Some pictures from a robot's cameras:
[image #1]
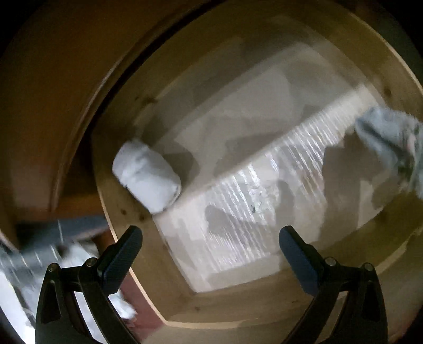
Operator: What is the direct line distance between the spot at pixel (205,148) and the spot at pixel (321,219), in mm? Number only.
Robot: 160
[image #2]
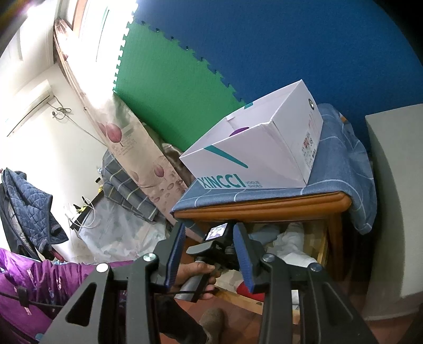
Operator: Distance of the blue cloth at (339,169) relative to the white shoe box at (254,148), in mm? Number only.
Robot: 135
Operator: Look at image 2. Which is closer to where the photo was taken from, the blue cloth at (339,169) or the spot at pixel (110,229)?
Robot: blue cloth at (339,169)
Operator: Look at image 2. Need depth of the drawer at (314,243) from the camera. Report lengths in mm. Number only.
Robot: 322
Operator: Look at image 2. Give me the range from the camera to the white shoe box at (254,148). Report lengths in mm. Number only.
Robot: 221
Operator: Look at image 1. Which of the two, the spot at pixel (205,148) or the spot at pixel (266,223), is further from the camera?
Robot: spot at pixel (205,148)
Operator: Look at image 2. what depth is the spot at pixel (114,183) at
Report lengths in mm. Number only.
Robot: 1105
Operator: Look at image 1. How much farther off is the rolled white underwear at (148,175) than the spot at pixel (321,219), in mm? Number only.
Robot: 42
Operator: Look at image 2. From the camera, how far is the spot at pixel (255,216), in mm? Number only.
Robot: 275
